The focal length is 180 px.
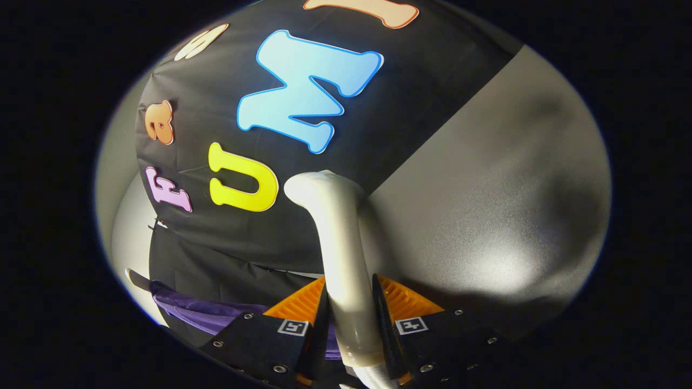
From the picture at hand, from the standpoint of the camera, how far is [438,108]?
0.364 meters

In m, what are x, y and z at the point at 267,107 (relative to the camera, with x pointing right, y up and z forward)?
(-0.212, 0.271, 0.351)

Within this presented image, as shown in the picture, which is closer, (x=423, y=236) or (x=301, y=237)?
(x=423, y=236)

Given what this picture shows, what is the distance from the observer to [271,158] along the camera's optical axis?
0.466 meters

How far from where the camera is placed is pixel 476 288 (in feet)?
0.271

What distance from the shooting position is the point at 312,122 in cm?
39.8

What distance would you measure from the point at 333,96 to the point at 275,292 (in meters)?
1.106

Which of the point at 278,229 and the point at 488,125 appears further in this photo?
the point at 278,229

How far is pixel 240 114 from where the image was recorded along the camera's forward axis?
0.351m

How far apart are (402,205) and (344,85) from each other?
14.02 inches

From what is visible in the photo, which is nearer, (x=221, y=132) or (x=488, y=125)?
(x=488, y=125)

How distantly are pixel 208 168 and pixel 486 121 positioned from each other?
0.713m

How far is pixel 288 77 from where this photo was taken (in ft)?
0.970

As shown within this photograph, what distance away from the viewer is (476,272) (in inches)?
3.47

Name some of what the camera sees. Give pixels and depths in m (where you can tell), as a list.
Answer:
- garment steamer (338,243)
- plain grey panel (486,189): 0.096 m
- purple garment (200,310)

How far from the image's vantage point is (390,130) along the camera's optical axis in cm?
42.1

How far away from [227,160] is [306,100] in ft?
1.074

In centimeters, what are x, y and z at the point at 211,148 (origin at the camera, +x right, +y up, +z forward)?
(-45.1, 19.3, 41.0)
